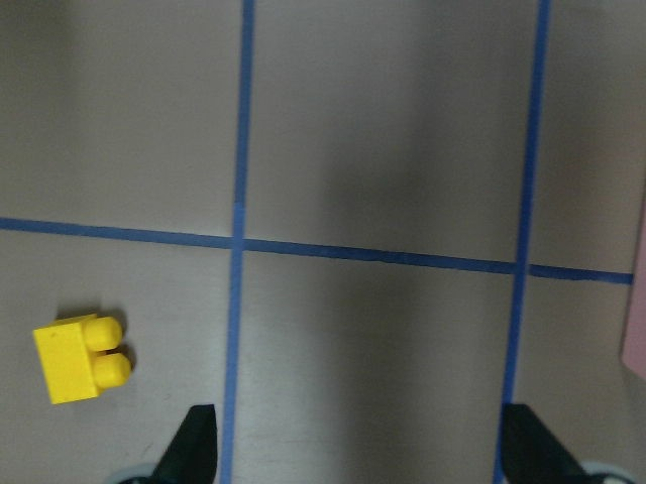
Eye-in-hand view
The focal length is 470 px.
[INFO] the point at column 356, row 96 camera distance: 14.4 inches.
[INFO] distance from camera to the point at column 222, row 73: 14.3 inches.
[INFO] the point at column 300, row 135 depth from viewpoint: 14.5 inches.
